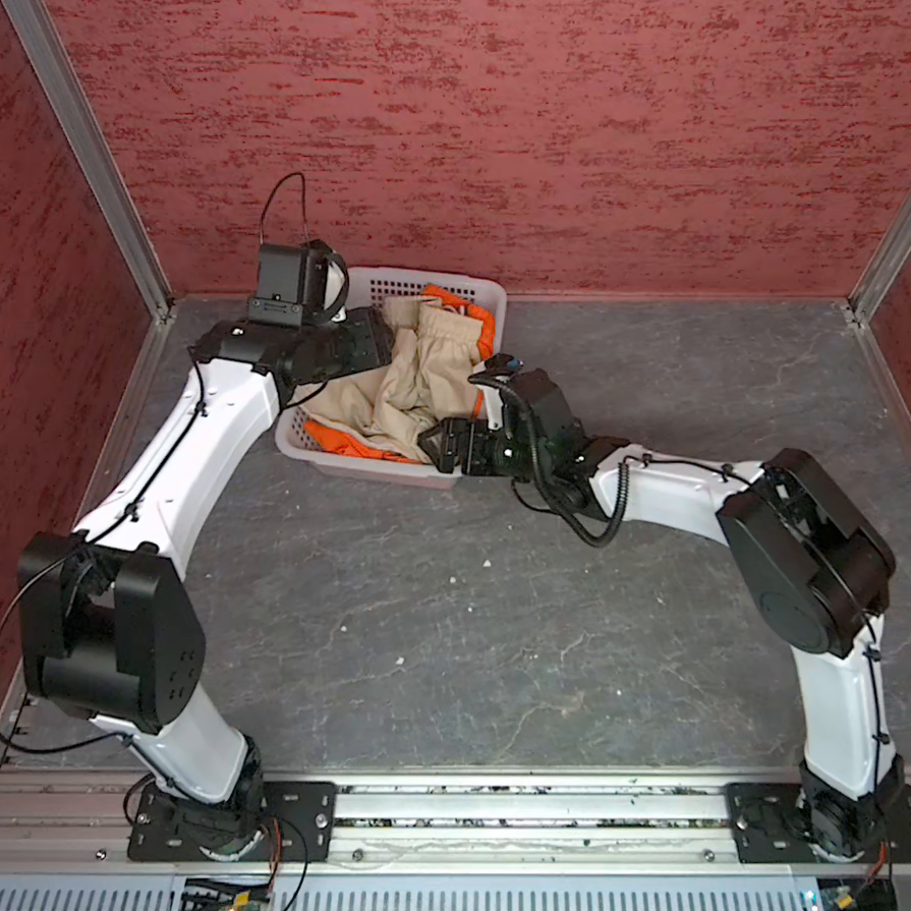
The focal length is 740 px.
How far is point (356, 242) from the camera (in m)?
1.186
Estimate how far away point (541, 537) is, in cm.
96.4
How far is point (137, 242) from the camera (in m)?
1.158
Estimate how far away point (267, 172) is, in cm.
108.0
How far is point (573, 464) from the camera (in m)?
0.752
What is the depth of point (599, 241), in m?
1.176
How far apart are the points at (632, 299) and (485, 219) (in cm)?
29.8
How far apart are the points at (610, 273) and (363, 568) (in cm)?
63.0
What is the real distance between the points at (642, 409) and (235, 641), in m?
0.634
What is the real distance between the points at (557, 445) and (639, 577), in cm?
26.8
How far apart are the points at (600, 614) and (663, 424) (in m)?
0.306
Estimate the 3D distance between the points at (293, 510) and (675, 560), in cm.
50.6
